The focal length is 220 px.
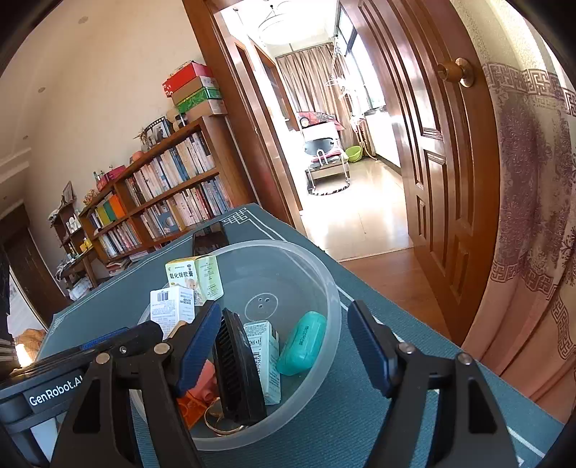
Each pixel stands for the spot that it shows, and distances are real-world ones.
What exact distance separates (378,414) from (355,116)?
14.882 ft

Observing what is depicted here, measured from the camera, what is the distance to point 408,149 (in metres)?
0.853

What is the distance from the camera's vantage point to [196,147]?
976mm

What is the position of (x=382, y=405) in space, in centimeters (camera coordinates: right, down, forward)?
(6.6, 10.6, 10.8)

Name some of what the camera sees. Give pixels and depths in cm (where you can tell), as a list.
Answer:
- thin gold ring [220,423]
- black comb [236,371]: 12.5 cm
- smooth teal case [302,342]: 12.3 cm

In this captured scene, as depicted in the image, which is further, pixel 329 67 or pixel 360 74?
pixel 329 67

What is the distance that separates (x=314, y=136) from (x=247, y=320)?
436.3cm

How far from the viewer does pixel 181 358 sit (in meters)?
0.068

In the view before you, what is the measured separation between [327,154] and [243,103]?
192.3 cm

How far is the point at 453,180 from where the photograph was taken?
1.680 feet

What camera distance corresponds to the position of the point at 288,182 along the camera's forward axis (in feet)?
4.492

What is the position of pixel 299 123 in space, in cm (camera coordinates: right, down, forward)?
(31.4, -243.8, 393.0)

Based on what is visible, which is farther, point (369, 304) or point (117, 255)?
point (117, 255)

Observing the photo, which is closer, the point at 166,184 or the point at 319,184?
the point at 166,184

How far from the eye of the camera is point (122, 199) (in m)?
1.136

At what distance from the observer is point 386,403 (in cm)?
10.8

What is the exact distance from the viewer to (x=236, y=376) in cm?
12.2

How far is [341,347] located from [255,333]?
6.9 cm
